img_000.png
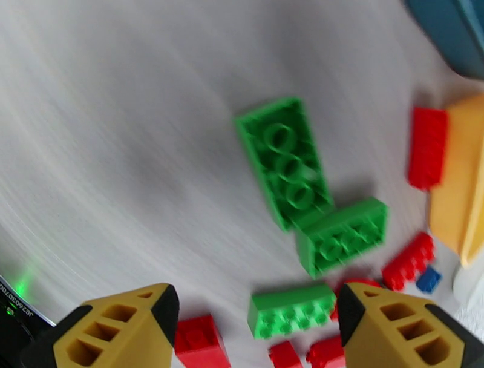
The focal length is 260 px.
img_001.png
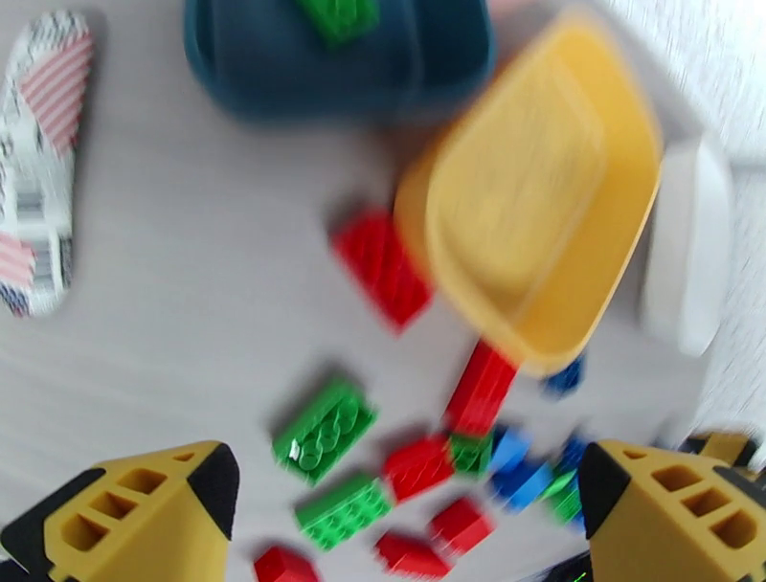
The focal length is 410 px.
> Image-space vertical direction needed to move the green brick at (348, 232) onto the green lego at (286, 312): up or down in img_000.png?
Down
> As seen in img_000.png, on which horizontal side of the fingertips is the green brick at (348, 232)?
Right
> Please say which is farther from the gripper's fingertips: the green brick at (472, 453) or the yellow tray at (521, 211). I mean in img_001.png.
The yellow tray
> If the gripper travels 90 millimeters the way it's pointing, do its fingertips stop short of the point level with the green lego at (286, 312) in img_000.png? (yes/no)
No
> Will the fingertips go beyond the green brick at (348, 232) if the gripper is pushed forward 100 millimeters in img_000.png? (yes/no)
Yes
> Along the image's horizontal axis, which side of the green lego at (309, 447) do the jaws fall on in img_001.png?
Right
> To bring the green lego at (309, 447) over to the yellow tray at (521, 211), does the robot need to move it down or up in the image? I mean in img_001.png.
Up
